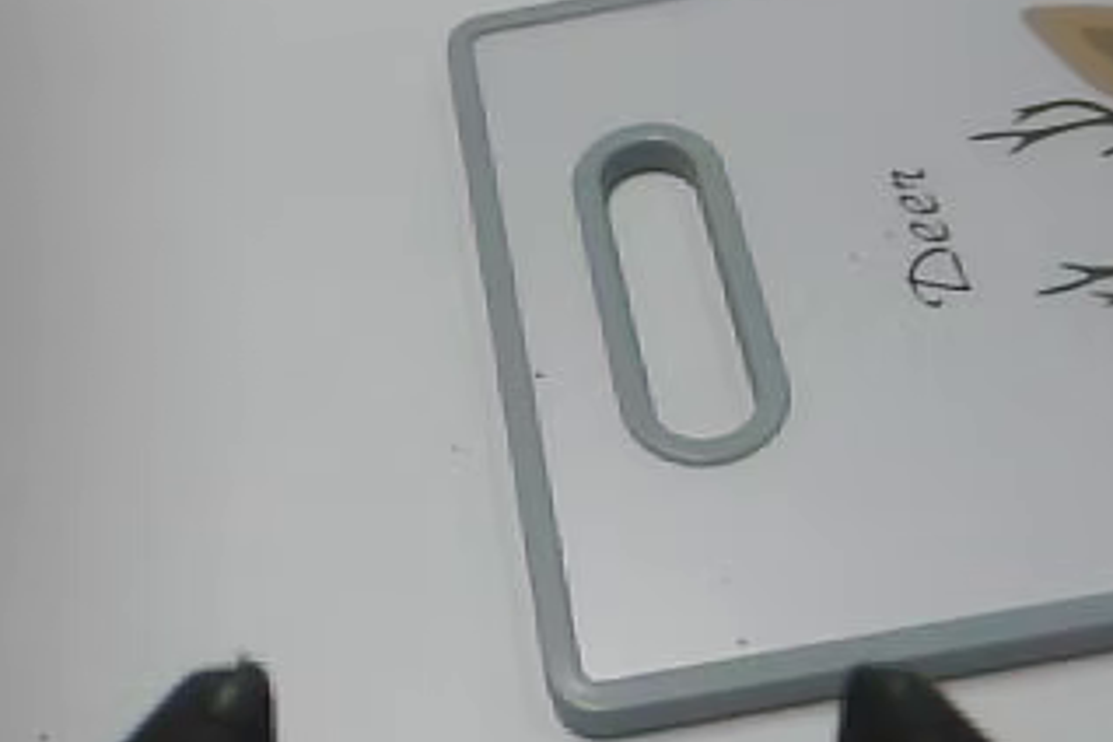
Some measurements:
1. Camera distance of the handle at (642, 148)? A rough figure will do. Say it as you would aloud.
Forty-six centimetres.
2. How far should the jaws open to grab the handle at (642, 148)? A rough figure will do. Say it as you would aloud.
Four centimetres.
